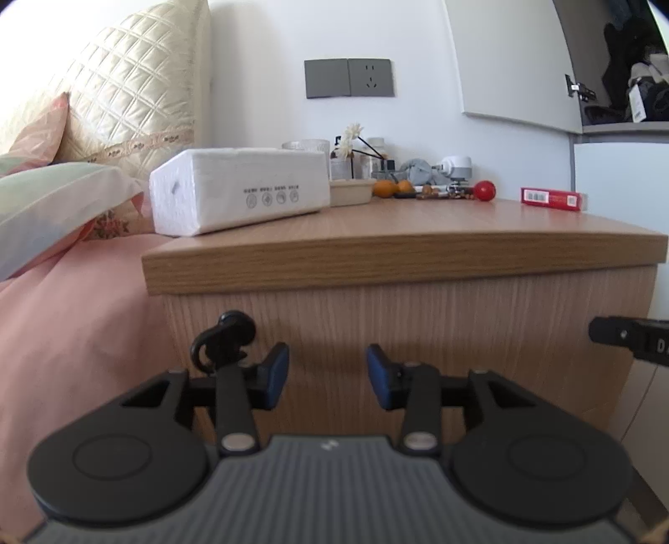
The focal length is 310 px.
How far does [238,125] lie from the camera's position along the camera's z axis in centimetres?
53.4

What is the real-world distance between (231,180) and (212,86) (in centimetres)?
47.8

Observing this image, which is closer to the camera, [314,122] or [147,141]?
[147,141]

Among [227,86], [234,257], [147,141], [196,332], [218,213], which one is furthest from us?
[227,86]

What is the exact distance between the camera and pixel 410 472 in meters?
0.049

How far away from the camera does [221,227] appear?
0.195 meters

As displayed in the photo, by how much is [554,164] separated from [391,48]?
461 millimetres

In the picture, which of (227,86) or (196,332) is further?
(227,86)

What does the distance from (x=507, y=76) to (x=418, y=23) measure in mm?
224

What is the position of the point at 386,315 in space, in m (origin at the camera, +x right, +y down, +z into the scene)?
(0.030, 0.020, 0.166)

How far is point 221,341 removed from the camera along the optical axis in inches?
5.93

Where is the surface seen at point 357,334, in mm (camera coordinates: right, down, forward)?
(14, 31, 170)

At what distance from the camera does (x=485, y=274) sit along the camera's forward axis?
15.2 centimetres

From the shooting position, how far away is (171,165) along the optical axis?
0.620 ft

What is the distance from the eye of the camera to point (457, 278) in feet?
0.515

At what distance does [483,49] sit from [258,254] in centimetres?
67.8

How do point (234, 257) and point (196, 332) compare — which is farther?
point (196, 332)

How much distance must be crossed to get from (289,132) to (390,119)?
7.79 inches

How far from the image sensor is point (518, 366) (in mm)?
178

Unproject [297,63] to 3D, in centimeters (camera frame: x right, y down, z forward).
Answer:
(-6.9, -42.2, 50.1)

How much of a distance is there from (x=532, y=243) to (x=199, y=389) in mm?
173

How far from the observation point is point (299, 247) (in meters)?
0.147

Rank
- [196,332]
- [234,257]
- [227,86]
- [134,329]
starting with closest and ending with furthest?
1. [234,257]
2. [196,332]
3. [134,329]
4. [227,86]
